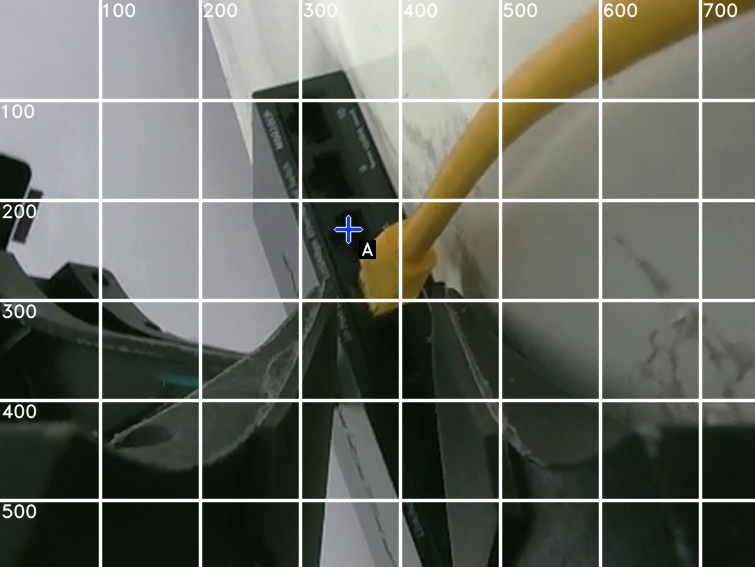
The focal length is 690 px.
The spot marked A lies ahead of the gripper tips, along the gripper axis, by 2 centimeters.
